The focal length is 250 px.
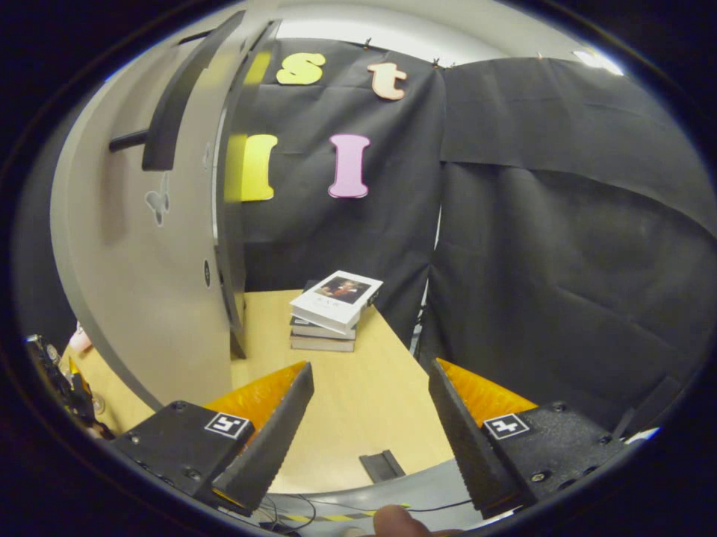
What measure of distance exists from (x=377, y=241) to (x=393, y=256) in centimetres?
11.5

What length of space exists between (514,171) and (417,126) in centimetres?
47.7

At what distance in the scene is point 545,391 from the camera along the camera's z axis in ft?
2.170

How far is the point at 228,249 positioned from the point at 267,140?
1.986ft

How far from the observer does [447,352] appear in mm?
1146

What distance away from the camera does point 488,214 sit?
863 mm

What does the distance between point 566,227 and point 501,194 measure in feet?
0.959

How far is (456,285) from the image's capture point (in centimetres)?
106.4

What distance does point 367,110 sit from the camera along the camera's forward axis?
0.821 m

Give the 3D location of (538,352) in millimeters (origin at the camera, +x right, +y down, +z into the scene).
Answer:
(705, 348, 711)

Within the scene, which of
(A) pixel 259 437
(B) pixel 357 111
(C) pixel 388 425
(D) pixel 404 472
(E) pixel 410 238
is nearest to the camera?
(A) pixel 259 437

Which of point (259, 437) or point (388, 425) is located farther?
point (388, 425)

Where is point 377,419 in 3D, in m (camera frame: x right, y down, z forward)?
(0.040, 0.352, 0.418)

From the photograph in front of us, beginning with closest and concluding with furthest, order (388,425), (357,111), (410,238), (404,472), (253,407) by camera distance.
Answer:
1. (253,407)
2. (404,472)
3. (388,425)
4. (357,111)
5. (410,238)

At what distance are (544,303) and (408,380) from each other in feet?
1.979

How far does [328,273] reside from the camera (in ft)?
3.371

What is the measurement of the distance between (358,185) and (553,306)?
0.902 meters

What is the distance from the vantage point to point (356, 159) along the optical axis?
886 mm

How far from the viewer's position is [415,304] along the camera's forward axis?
4.139ft

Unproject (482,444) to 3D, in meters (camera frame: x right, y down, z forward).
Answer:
(0.045, 0.070, 0.057)

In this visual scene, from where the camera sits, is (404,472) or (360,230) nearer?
(404,472)

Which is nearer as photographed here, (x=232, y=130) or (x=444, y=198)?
(x=232, y=130)

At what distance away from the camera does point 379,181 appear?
95.5 cm
